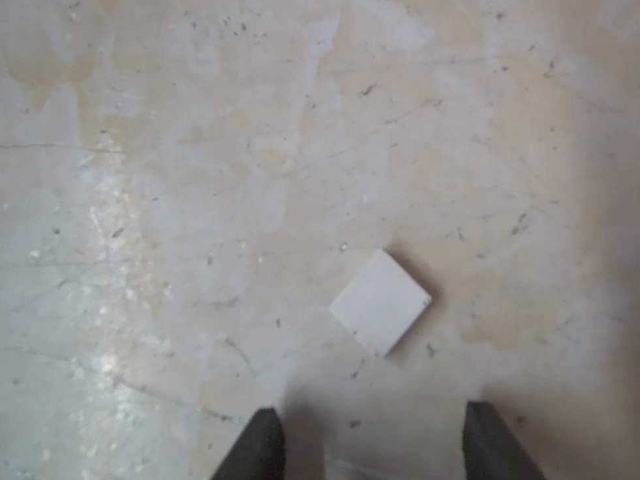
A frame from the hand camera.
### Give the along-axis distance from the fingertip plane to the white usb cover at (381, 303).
19 mm along the approach axis.

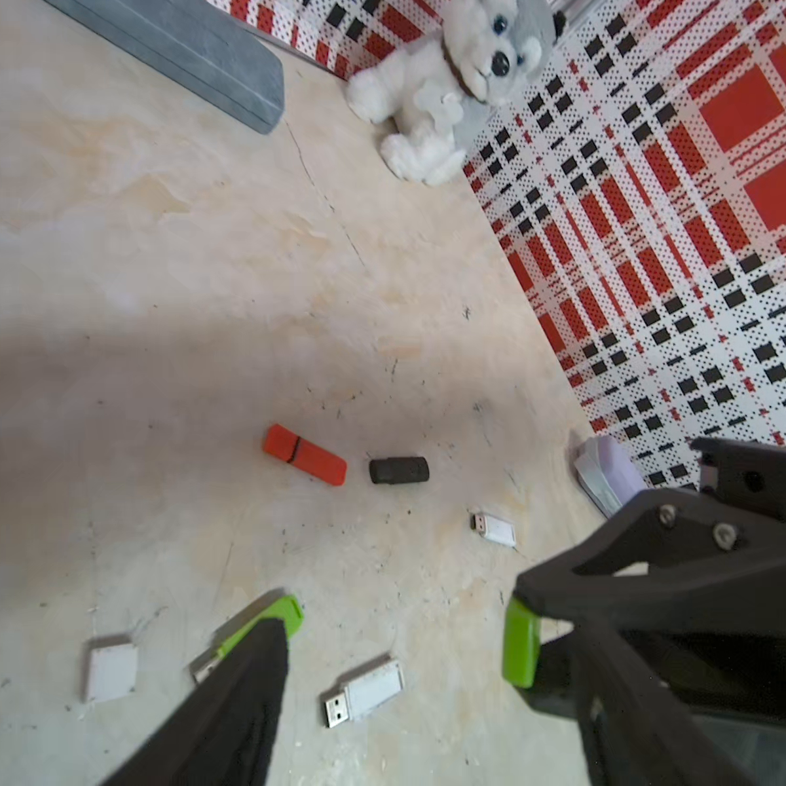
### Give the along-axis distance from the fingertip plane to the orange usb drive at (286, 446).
167 mm along the approach axis.

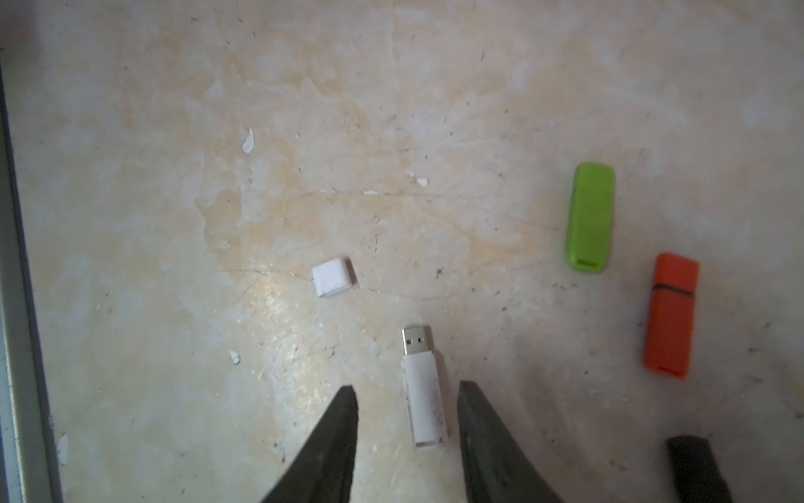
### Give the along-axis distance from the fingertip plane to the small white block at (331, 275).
71 mm along the approach axis.

